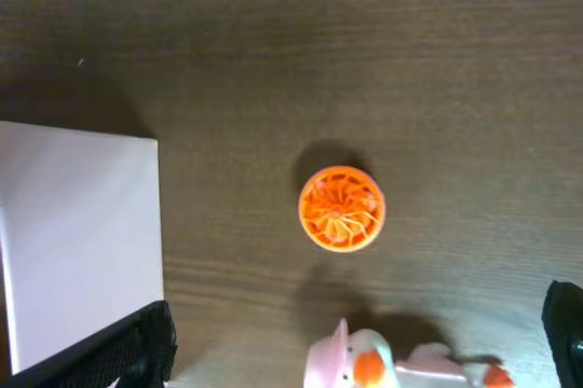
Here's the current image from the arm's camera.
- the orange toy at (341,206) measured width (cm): 5
